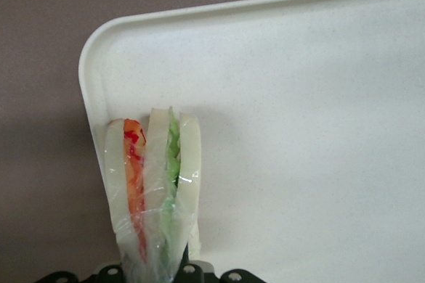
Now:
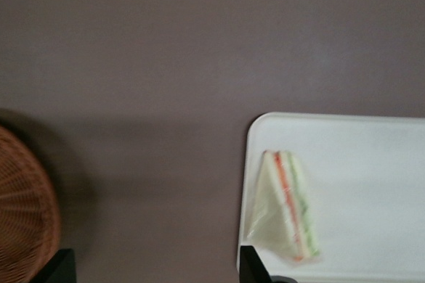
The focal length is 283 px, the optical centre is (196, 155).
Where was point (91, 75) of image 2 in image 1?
out of view
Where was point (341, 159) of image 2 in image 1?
[296, 100]
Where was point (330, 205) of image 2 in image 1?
[293, 197]
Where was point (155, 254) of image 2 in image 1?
out of view
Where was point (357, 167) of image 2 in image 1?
[332, 110]
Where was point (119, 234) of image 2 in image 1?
out of view
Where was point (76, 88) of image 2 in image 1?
out of view
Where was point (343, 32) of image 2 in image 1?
out of view
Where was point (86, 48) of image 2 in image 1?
out of view
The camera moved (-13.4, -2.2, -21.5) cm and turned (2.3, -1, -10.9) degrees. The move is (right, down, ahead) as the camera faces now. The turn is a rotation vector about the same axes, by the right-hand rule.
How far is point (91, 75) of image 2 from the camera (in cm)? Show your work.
Same point in image 1: out of view, so can't triangulate
Depth by eye ≈ 39.1 cm
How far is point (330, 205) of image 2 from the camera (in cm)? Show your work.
Same point in image 1: (293, 197)
Lens distortion: small
With the camera's turn undone = (293, 197) rotated by (-2.3, 1, 10.9) degrees = (288, 227)
Shift in x = 288 - 330 = -42 px
Pixels from centre = 288 - 196 = 92 px
Depth = (focal length × move right - pixels from centre × move ahead) / shift = (283 × (-13.4) - 92 × (-21.5)) / (-42) = (-3792.2 - (-1978)) / (-42) = -1814.2 / (-42) = 43.2 cm
